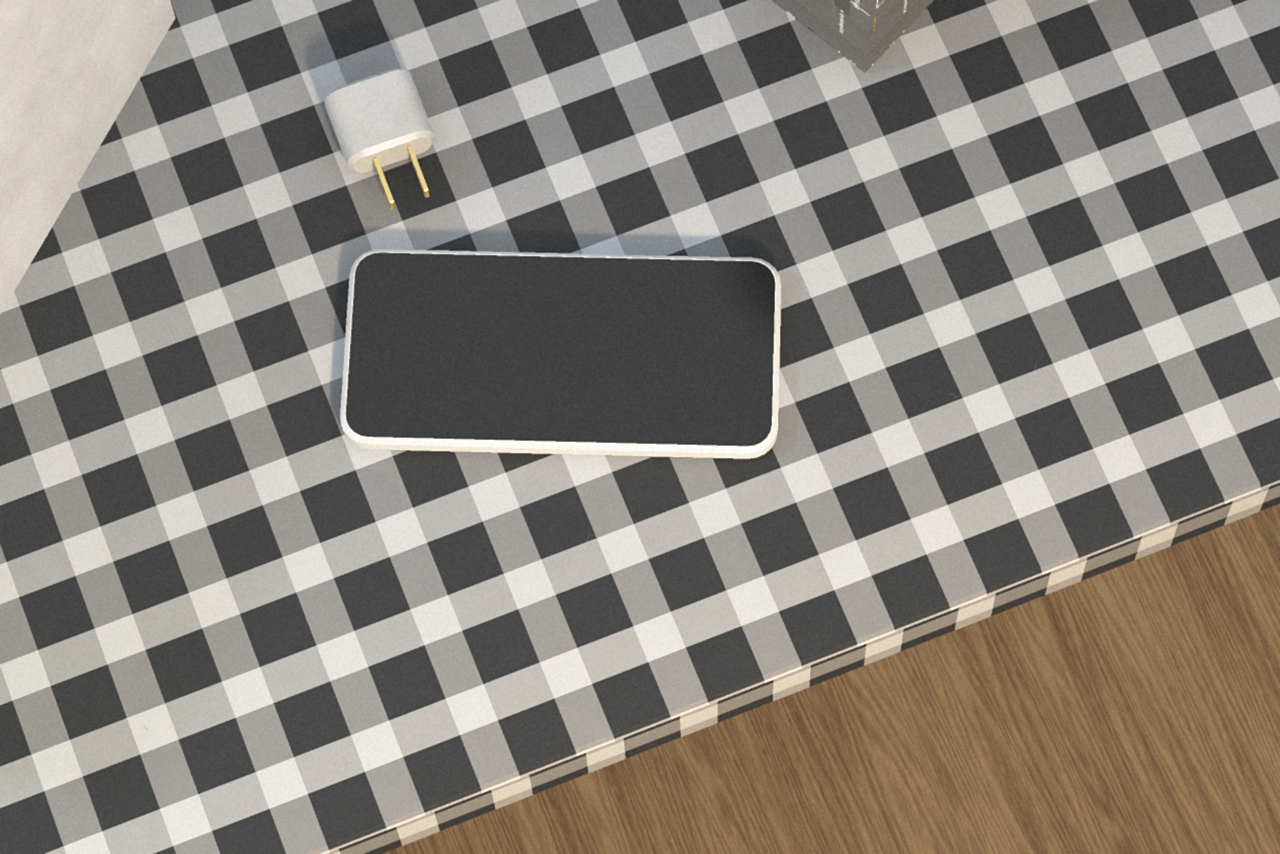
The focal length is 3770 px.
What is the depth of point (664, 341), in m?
1.29
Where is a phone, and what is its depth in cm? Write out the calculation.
Pixel: (562, 353)
Opposite edges: (345, 348), (778, 358)
Size in the image = sqrt((778 - 345)**2 + (358 - 348)**2) = 433 px
True size ~ 14.9 cm
Distance = focal length * true size / size in the image = 3770 * 14.9 / 433 = 129.7 cm
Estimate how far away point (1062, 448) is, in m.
1.28
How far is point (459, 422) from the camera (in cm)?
128.3
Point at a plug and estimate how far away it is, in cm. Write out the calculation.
Pixel: (380, 123)
Opposite edges: (344, 156), (429, 124)
Size in the image = sqrt((429 - 344)**2 + (156 - 124)**2) = 91 px
True size ~ 3.2 cm
Distance = focal length * true size / size in the image = 3770 * 3.2 / 91 = 132.6 cm
